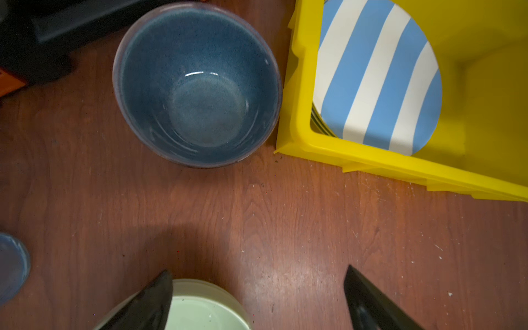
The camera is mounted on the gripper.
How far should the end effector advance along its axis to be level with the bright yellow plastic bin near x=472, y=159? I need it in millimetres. 221 mm
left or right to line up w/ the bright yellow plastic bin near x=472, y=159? Right
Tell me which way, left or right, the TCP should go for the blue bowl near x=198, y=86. Left
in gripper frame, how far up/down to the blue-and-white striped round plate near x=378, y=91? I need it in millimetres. Up by 68 mm
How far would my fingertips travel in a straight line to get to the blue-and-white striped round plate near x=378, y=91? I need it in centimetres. 25.1 cm
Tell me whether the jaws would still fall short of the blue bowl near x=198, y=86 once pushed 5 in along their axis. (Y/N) Y
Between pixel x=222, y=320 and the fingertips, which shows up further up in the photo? The fingertips
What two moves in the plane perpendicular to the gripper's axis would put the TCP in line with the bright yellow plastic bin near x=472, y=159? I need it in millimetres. Right by 360 mm / down by 34 mm
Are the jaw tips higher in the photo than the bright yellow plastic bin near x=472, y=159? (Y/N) N
